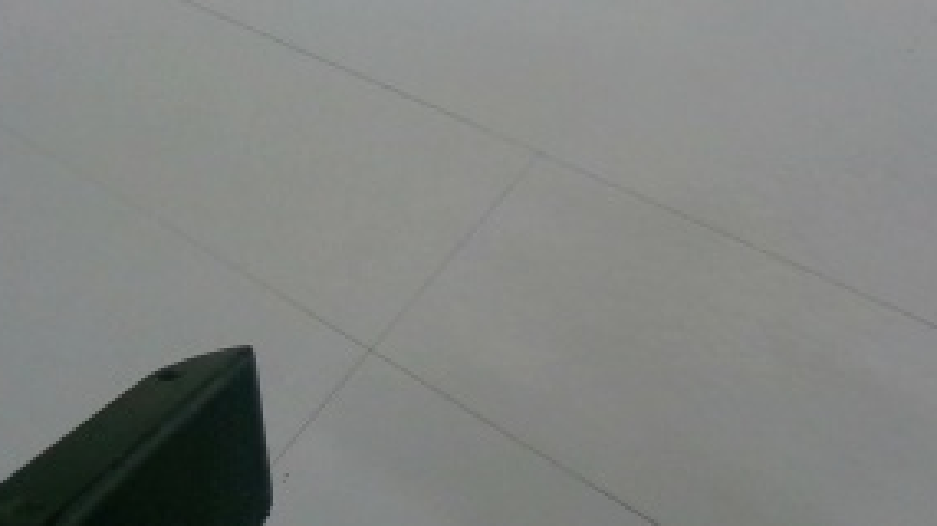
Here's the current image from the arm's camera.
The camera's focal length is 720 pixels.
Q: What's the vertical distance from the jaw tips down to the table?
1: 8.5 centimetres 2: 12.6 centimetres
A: 1
